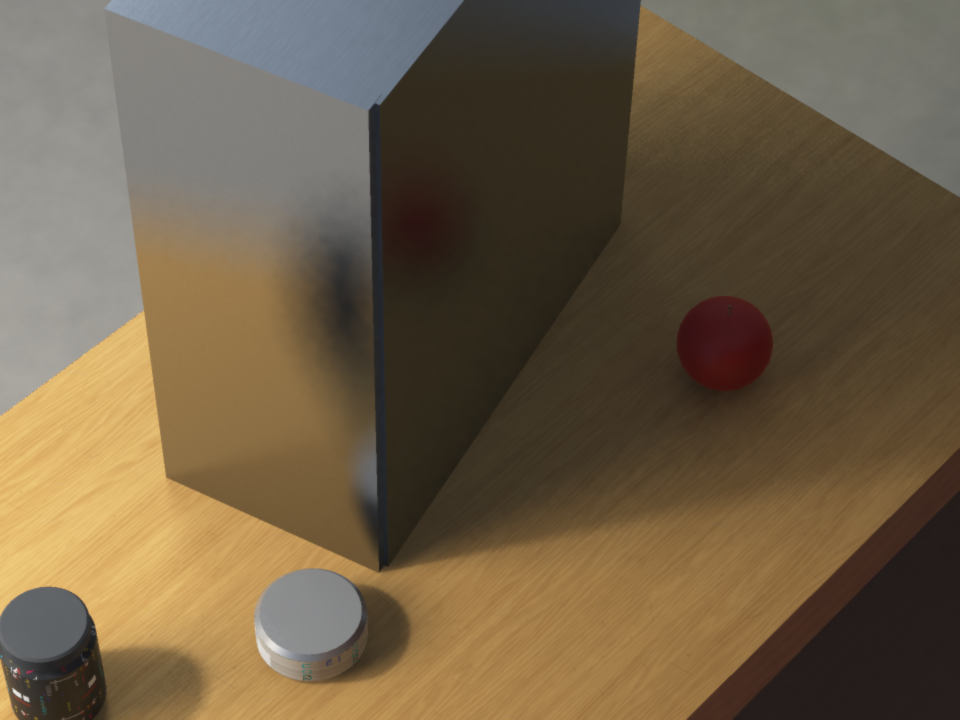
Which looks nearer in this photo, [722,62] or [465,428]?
[465,428]

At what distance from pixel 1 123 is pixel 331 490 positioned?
1532 mm

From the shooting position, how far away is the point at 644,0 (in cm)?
340.4

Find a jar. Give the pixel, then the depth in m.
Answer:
(51,656), 1.720 m

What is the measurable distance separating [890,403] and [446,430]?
1.259 ft

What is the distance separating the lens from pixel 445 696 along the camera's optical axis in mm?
1822

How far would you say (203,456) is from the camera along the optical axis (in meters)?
1.899

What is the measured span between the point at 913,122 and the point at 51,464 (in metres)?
1.646

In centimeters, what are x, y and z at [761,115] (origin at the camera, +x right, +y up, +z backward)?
(25.9, 22.5, -223.2)

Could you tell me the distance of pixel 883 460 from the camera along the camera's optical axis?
1974mm

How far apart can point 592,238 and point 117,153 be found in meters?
1.266

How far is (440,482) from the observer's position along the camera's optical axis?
1.939m

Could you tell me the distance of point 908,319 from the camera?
207.4 centimetres

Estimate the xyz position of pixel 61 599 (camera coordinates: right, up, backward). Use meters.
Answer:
(-0.302, -0.173, -1.752)

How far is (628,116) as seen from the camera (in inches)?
80.07

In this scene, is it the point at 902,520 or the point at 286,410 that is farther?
the point at 286,410

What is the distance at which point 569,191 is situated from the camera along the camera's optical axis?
1.960 m

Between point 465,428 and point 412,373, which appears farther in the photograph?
point 465,428
